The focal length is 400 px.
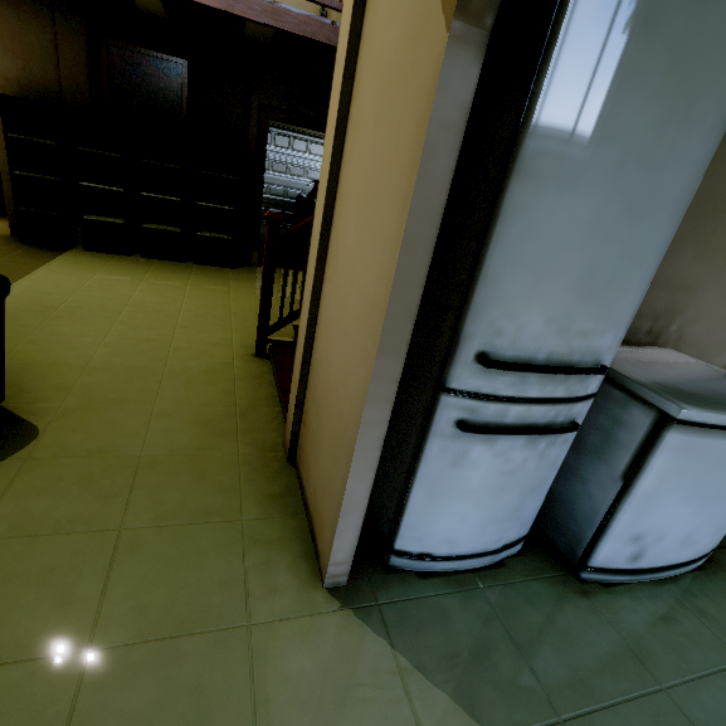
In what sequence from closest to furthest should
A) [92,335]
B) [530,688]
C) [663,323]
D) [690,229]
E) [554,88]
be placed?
1. [554,88]
2. [530,688]
3. [690,229]
4. [663,323]
5. [92,335]

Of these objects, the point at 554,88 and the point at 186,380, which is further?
the point at 186,380

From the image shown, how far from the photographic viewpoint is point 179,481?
1.99m

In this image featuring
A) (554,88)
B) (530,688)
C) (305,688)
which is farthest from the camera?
(530,688)

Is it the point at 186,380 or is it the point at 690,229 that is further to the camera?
the point at 186,380

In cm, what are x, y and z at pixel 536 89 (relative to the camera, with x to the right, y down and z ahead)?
(46, -72, 109)

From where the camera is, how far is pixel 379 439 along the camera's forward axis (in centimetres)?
136

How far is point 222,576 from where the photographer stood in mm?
1577

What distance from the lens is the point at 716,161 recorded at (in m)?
2.14

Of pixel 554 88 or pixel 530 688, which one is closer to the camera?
pixel 554 88

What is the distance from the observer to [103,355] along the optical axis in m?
2.99

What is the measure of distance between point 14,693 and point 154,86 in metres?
6.32

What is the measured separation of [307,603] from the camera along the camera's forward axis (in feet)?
5.09

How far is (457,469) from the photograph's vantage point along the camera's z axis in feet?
5.17

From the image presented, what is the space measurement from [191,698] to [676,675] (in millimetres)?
1813

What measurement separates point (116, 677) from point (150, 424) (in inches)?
54.7

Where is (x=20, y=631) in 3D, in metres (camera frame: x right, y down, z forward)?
(-1.11, 0.87, 1.27)

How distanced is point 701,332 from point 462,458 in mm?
2251

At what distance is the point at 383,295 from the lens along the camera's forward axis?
1.19 meters

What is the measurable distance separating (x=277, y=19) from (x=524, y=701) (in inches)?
223

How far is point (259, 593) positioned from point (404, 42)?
1907mm

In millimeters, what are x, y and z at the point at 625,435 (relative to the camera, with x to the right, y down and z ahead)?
(1137, 318, 1766)

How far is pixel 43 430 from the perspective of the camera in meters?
2.12
